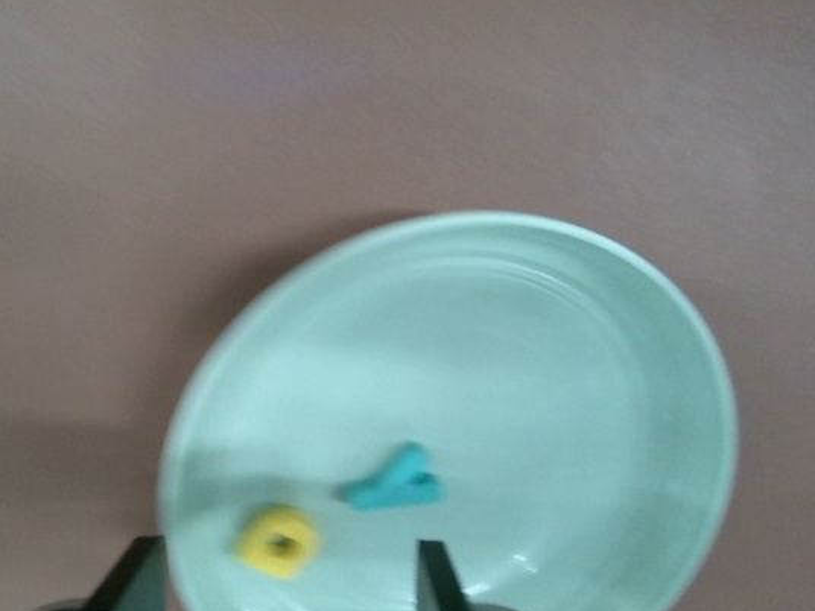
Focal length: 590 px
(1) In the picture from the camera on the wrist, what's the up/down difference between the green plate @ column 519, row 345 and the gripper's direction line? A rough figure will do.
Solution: up by 6 cm
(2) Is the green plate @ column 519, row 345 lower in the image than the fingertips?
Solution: no
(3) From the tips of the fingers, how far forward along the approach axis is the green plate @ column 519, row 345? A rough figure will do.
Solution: 5 cm
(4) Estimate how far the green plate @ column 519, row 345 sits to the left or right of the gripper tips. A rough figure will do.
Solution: right by 8 cm
